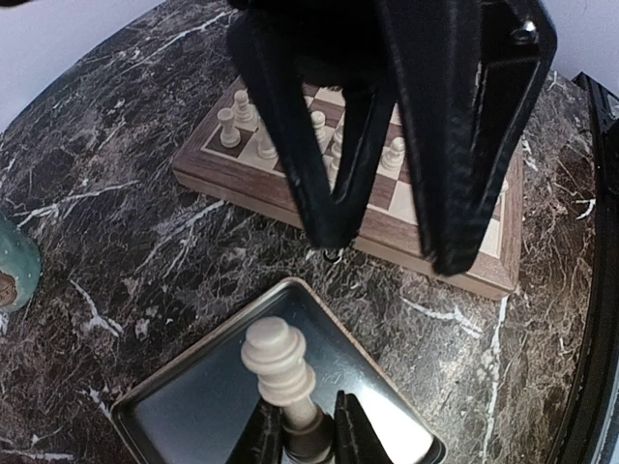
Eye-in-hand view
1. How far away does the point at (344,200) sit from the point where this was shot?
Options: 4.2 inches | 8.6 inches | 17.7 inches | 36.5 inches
4.2 inches
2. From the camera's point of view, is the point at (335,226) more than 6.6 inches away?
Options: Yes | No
No
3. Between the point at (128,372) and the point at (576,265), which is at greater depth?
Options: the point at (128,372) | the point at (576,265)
the point at (576,265)
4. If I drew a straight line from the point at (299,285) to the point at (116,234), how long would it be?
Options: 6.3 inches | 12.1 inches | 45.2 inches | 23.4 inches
6.3 inches
